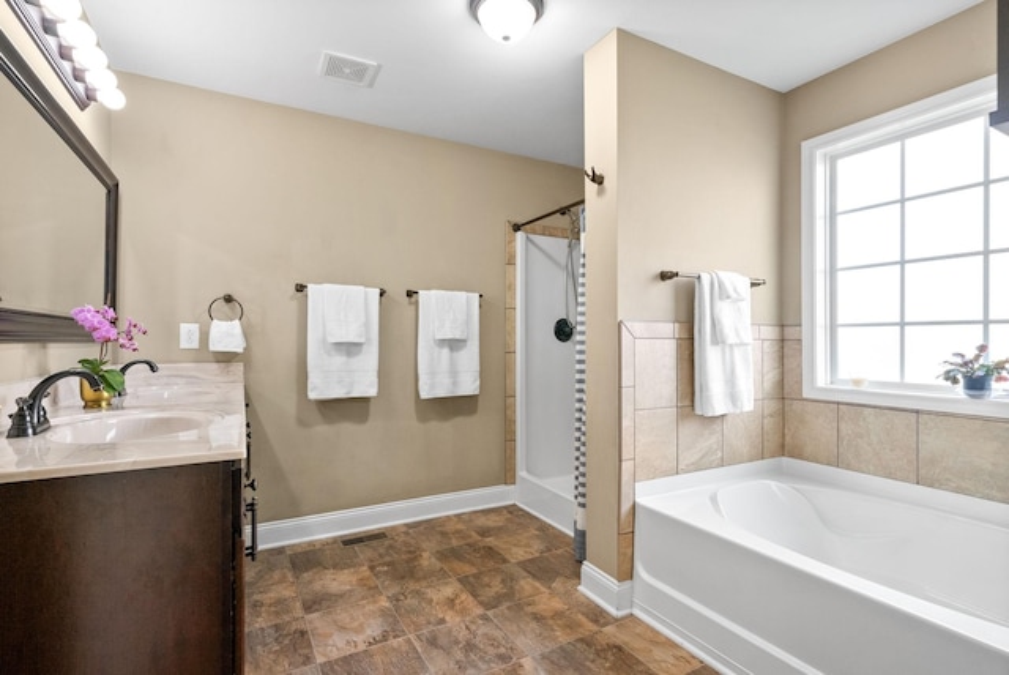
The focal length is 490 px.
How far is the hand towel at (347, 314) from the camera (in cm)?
263.1
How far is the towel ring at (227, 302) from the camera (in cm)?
245.7
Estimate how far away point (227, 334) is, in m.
2.36
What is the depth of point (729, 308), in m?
2.13
